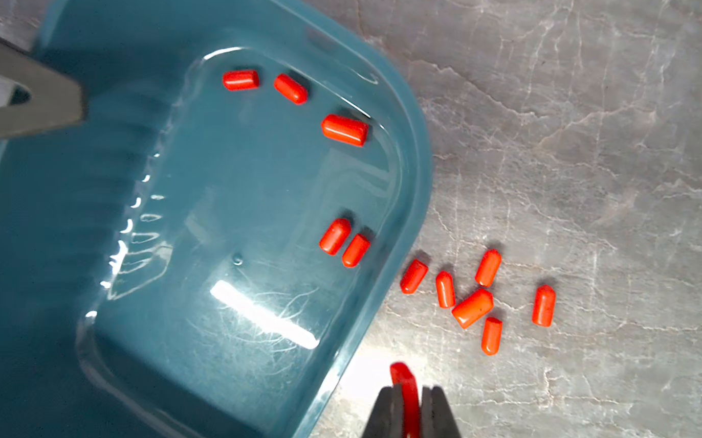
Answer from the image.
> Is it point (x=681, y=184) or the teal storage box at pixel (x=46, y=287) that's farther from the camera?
teal storage box at pixel (x=46, y=287)
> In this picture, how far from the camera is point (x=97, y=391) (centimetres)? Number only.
23.2
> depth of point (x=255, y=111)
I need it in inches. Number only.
8.0
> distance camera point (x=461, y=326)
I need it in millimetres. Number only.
180
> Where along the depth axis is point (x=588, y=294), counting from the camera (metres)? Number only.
0.169
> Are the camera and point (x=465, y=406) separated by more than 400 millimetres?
Nope
